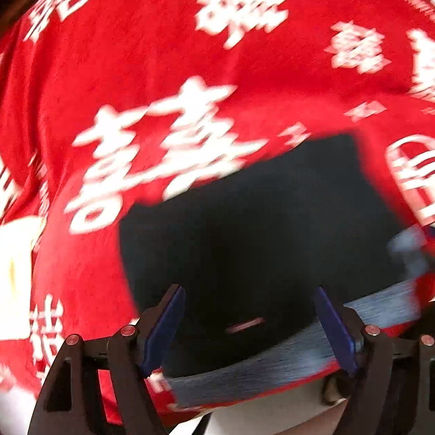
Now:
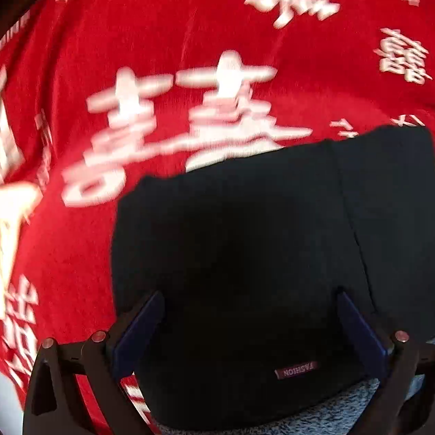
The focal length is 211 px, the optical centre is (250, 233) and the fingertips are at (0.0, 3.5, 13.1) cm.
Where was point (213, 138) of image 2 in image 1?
[183, 162]
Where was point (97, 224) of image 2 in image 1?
[104, 243]
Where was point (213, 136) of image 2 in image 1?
[183, 160]
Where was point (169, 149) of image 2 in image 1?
[150, 175]
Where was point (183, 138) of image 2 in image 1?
[160, 165]
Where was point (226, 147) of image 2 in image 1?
[195, 169]
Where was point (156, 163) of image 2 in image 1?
[141, 188]
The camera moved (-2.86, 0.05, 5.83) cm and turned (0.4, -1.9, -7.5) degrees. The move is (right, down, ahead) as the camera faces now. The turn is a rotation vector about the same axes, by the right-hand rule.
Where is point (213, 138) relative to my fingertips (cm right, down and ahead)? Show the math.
Same point in image 1: (183, 162)
Lens distortion: significant, but it mostly cancels in the depth
Corrected for the turn = (183, 162) rotated by (-0.4, 1.9, 7.5) degrees = (200, 157)
Parallax in y = 157 - 138 = 19 px
Pixels from centre = 157 - 233 = -76 px
Depth = (focal length × move down - pixels from centre × move ahead) / parallax = (211 × 0.05 - (-76) × 5.83) / 19 = (10.55 - (-443.08)) / 19 = 453.63 / 19 = 23.9 cm
Right of the camera ≈ -4.6 cm
Down from the camera ≈ -11.7 cm
From the fingertips = (right, down, depth) - fingertips = (-4.6, -11.7, 23.9) - (0.0, 3.5, 13.1) = (-4.6, -15.2, 10.8) cm
Is that point where the fingertips would close? no
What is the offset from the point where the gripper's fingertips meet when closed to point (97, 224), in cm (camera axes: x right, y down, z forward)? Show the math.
Same point in image 1: (104, 243)
Lens distortion: too large to triangulate
Depth by eye ≈ 18.2 cm
Right of the camera ≈ -16.2 cm
Down from the camera ≈ -0.9 cm
From the fingertips = (right, down, depth) - fingertips = (-16.2, -0.9, 18.2) - (0.0, 3.5, 13.1) = (-16.2, -4.4, 5.1) cm
Is that point where the fingertips would close? no
